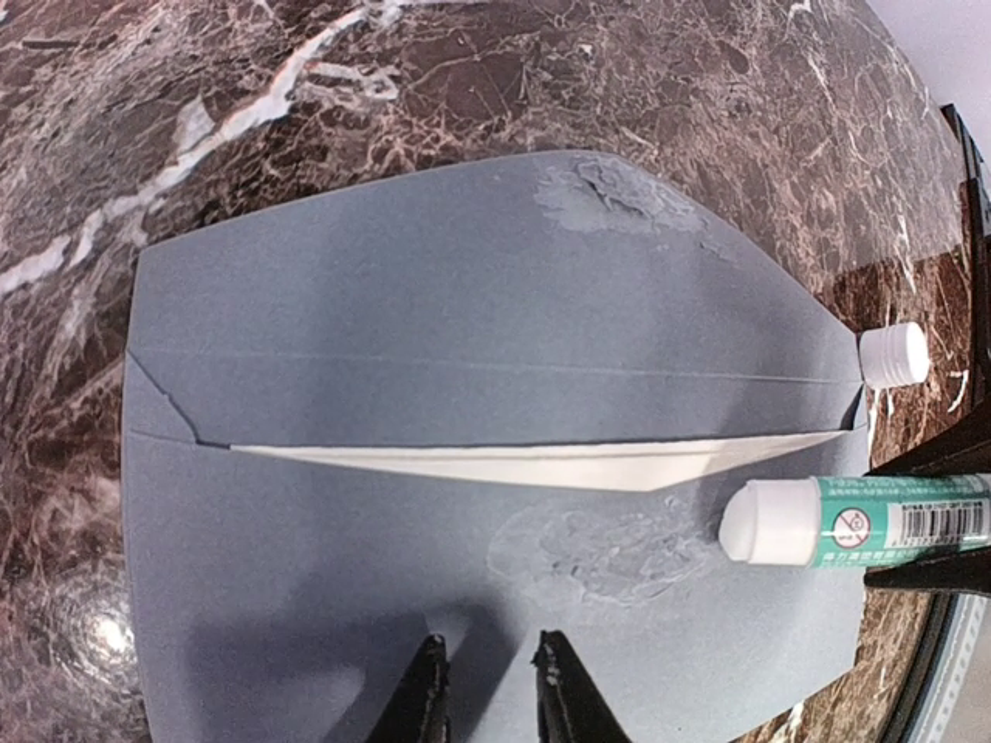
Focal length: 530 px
Input: To swap the places of the grey envelope located at x=548, y=297 and the teal-and-white glue stick located at x=821, y=522, which way in the image must the grey envelope located at x=548, y=297 move, left or right?
Output: Right.
Input: Which side of the frame, left or right, would you cut away to lose the white cap located at x=895, y=349 while keeping the grey envelope located at x=548, y=297?
Output: Right.
Input: From the camera's view, which side of the gripper is the teal-and-white glue stick located at x=821, y=522 not on, right or left?
Output: Left.
Input: Suppose someone nudged the white cap located at x=895, y=349 farther from the gripper. In the camera's view, would it shift left or right?
Output: Right.
Input: Assuming the teal-and-white glue stick located at x=821, y=522 and the white cap located at x=895, y=349 were identical in real size, which would cover more pixels, the teal-and-white glue stick located at x=821, y=522 or the white cap located at x=895, y=349?
Output: The teal-and-white glue stick.
